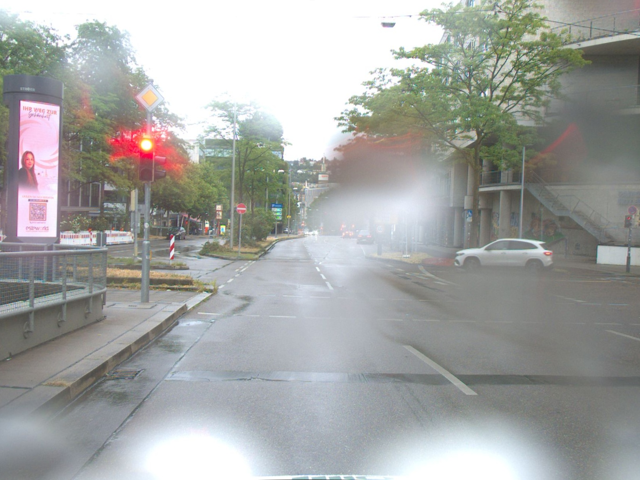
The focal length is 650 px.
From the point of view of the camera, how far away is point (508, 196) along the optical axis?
4631 cm

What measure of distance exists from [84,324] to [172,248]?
60.7 feet

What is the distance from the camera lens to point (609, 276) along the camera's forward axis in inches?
1114

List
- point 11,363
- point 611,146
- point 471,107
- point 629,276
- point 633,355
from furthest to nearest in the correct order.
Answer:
point 611,146
point 471,107
point 629,276
point 633,355
point 11,363

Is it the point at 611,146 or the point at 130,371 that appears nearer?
the point at 130,371

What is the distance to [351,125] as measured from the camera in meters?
46.1

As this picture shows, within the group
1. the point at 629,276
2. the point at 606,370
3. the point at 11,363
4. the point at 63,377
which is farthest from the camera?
the point at 629,276

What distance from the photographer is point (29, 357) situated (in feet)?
23.1

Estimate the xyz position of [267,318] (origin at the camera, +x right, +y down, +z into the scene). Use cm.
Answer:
(-97, 139, 1196)

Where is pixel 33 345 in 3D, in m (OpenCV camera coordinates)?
(-3.33, 1.17, 7.47)

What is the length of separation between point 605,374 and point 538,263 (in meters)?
22.4

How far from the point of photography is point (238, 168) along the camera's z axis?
172 feet

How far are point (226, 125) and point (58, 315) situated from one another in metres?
40.2

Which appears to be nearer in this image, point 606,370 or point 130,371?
point 130,371

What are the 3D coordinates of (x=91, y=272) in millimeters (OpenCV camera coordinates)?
(-3288, 449, 9249)

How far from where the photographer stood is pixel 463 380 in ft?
23.4

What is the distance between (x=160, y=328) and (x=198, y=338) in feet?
2.14

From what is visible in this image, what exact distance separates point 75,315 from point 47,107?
9468 mm

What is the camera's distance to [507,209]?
4635cm

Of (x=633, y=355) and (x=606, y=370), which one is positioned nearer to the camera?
(x=606, y=370)

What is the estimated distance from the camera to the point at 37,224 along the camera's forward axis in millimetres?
16477

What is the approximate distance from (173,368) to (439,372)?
3.11 meters

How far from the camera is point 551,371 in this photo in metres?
7.56
